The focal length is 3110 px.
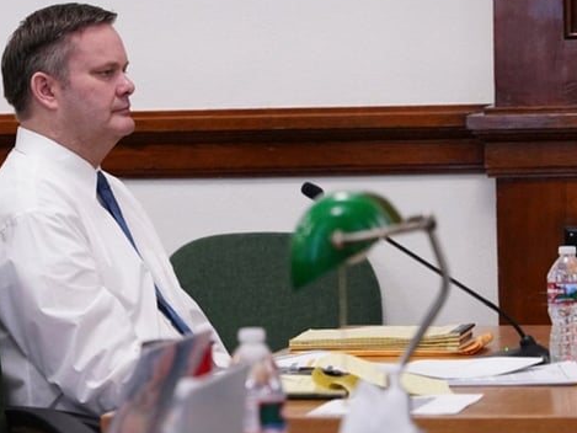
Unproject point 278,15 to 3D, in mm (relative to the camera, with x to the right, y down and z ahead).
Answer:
(-26, -523, 8096)

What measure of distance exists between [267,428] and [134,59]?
17.2 ft

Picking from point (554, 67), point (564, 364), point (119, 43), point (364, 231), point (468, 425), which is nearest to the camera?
point (364, 231)

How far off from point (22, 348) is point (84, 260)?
0.68ft

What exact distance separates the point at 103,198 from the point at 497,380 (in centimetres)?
156

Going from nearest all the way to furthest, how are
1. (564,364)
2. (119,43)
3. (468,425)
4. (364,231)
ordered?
1. (364,231)
2. (468,425)
3. (564,364)
4. (119,43)

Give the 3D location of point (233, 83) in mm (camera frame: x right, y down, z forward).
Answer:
(-145, -350, 8162)

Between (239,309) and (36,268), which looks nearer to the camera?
(36,268)

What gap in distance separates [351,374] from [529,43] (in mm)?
3067

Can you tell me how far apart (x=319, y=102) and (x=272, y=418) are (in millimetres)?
5038

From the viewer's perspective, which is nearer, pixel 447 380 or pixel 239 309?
pixel 447 380

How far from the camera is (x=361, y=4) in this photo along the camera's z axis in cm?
804

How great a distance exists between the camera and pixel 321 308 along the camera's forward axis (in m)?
7.74

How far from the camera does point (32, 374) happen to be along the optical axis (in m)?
5.65

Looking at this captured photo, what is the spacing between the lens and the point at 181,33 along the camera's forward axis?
819 cm

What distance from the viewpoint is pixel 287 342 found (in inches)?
305

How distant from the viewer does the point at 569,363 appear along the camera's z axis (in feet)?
16.7

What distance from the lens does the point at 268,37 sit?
8111 mm

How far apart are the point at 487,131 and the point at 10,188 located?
7.01ft

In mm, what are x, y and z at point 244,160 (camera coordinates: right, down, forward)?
(-116, -146, 8146)

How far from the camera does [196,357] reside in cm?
318

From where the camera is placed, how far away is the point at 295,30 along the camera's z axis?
26.5 feet

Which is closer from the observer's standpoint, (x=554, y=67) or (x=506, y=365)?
(x=506, y=365)
